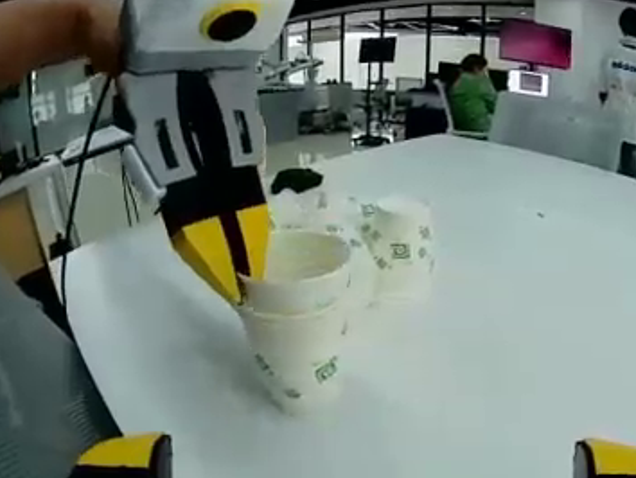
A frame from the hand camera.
The surface at (x=205, y=51) — depth (millimeters)?
Answer:
164
What's the camera's distance to the surface at (x=239, y=308) (millimeters)?
Answer:
199
If you stretched a string from the surface at (x=293, y=45) straight to the surface at (x=344, y=26), how long would it be (millimeters)?
Answer:
852
What is the distance between the surface at (x=142, y=466) and the surface at (x=428, y=108), measured point to point (millimeters)?
Answer:
4331
Where along the depth axis is the surface at (x=293, y=45), counting from the camera (millimeters)?
Answer:
5401
Between the surface at (x=148, y=460) and the surface at (x=428, y=108), which is nearer the lens?
Answer:
surface at (x=148, y=460)
Estimate the distance between the camera and the surface at (x=142, y=466). (Unit: millimeters)
Answer:
81
I'd like the distance from the camera to the surface at (x=344, y=26). (Unit: millimeters)
Answer:
5033
